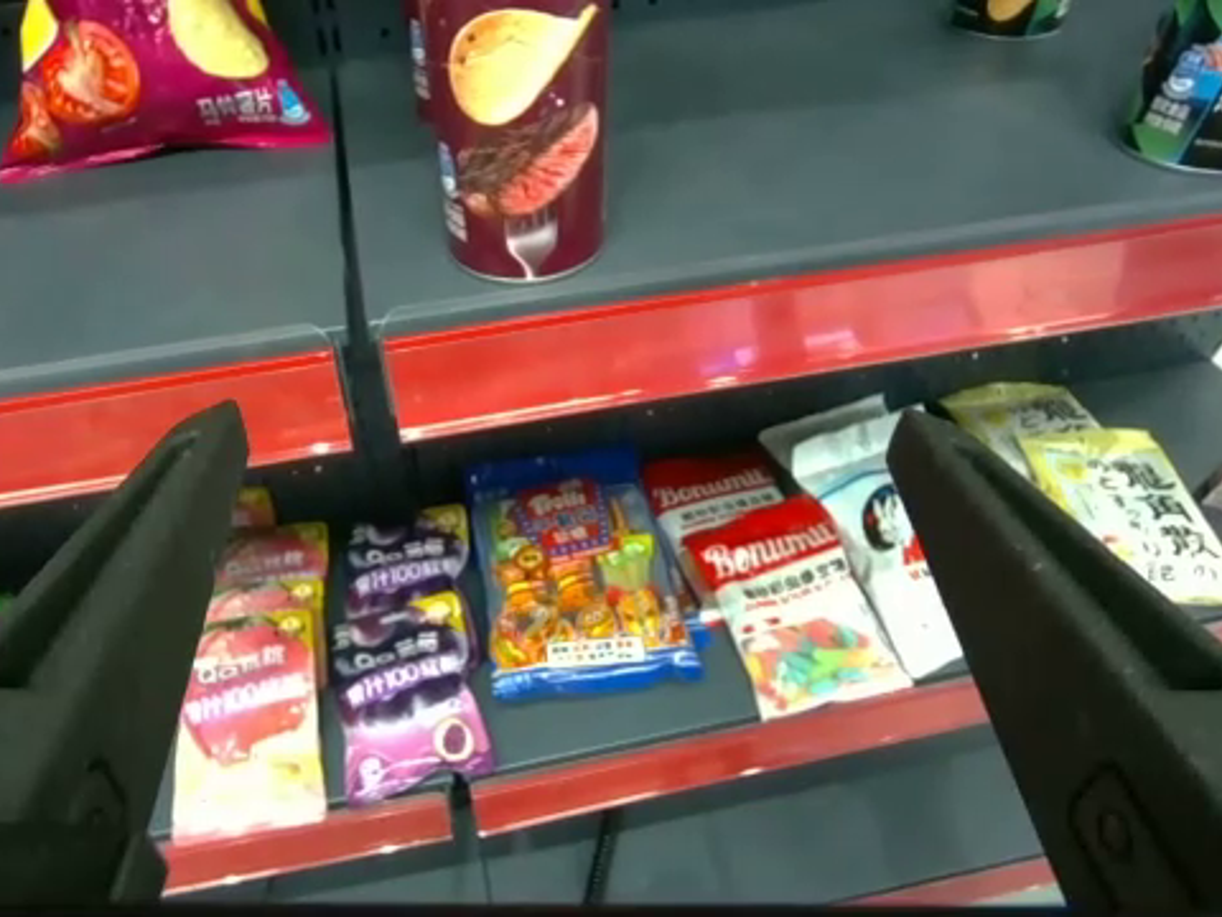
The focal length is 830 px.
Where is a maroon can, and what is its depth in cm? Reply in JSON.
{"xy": [515, 52], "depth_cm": 26.7}
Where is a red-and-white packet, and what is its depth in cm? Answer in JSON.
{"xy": [821, 661], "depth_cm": 64.7}
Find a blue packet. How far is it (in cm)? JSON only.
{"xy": [589, 627], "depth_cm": 65.3}
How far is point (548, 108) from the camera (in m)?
0.282
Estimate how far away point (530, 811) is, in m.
0.626
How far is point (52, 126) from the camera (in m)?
0.406
